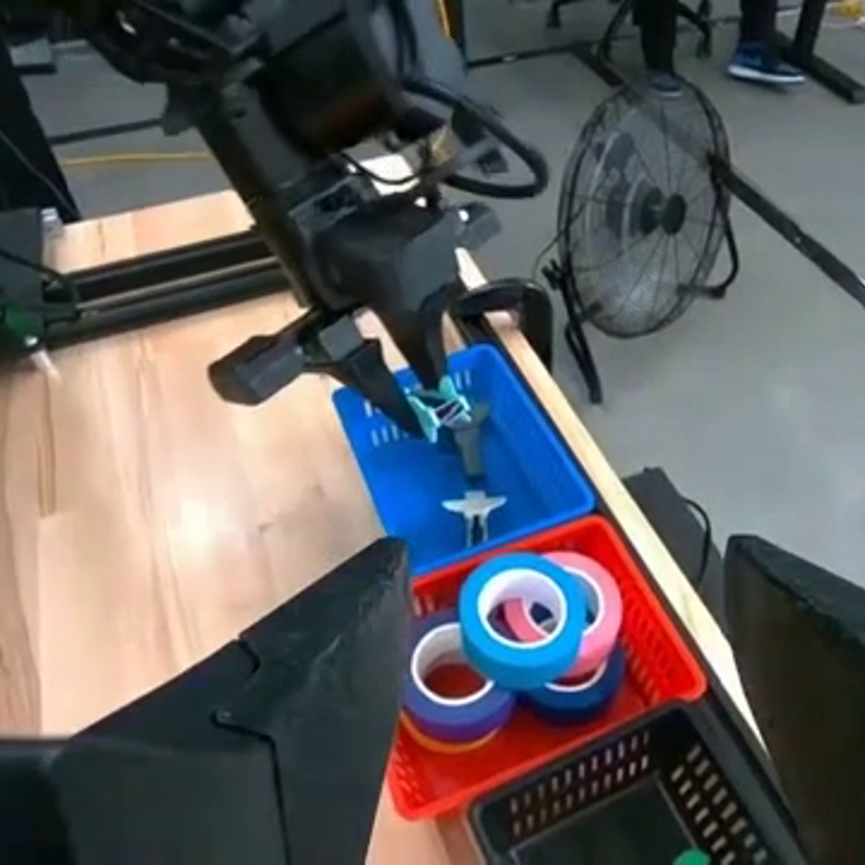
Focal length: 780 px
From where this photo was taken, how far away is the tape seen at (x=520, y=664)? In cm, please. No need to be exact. 35
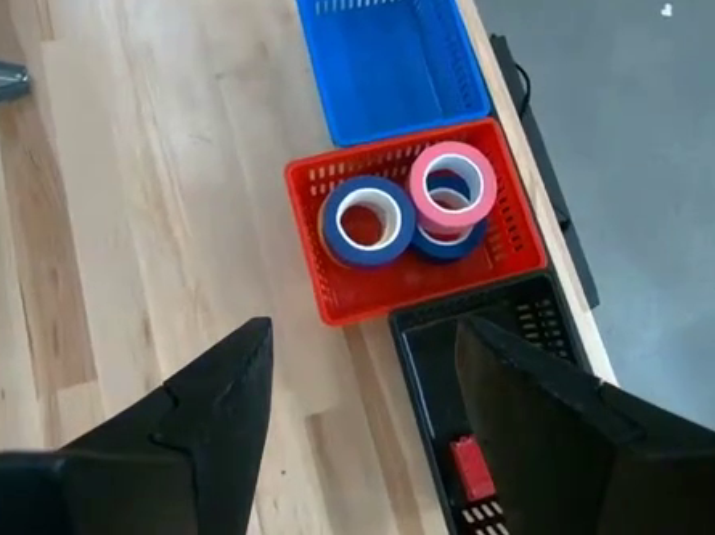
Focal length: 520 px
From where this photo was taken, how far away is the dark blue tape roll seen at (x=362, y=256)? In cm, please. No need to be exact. 34
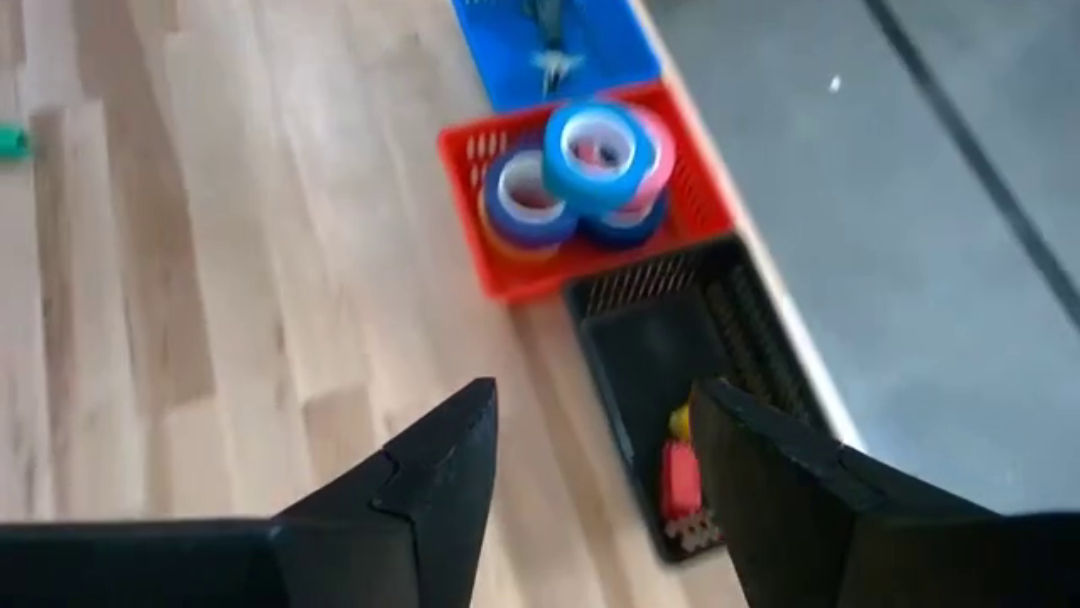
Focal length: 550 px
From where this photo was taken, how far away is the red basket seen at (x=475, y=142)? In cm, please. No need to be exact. 33
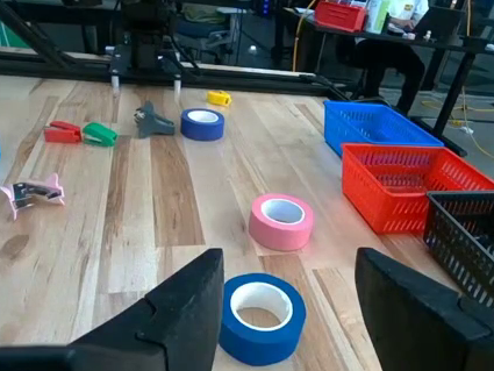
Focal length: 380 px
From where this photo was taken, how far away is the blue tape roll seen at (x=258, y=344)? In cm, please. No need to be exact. 24
